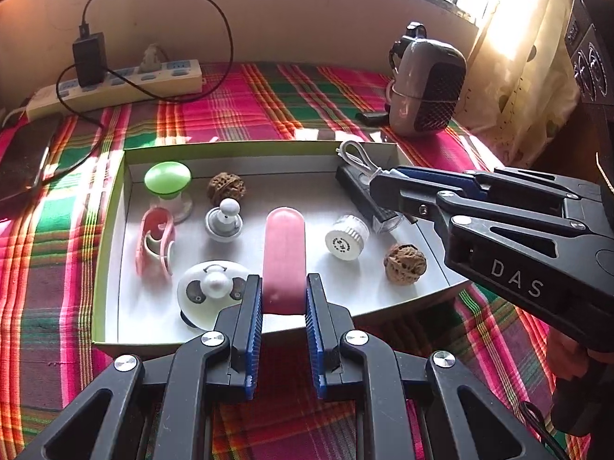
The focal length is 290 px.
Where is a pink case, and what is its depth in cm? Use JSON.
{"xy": [282, 259], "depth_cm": 11.5}
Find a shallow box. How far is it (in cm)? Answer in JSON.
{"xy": [107, 220], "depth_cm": 14.9}
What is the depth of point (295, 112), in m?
0.338
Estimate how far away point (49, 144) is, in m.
0.220
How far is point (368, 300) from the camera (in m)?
0.177
